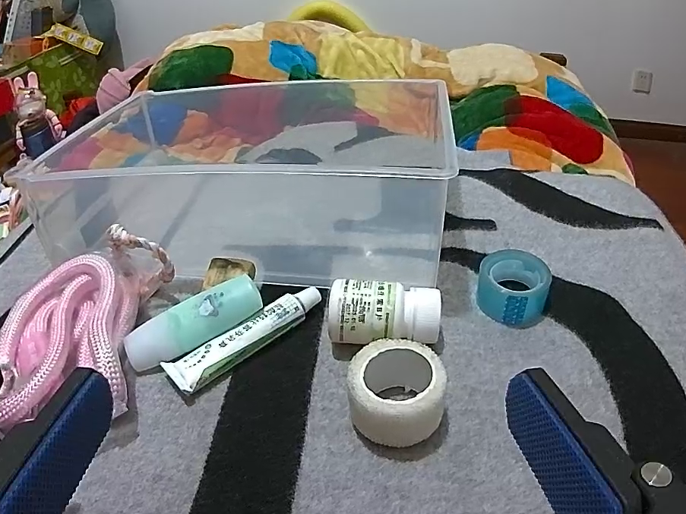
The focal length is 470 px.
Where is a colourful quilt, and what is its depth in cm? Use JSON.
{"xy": [516, 100], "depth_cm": 67.6}
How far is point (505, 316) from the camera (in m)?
0.21
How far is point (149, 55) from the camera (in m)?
1.84
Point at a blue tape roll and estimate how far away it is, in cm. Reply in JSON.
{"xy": [507, 306], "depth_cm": 21.2}
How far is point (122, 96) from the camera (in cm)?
100.5
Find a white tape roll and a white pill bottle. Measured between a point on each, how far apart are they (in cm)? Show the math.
White tape roll: at (398, 377), depth ≈ 18.6 cm
White pill bottle: at (364, 309), depth ≈ 20.1 cm
Gap across the image ≈ 3.0 cm
Depth gap = 20.1 - 18.6 = 1.5 cm
Straight-line distance = √(gap across the image² + depth gap²) = √(3.0² + 1.5²) = 3.4 cm
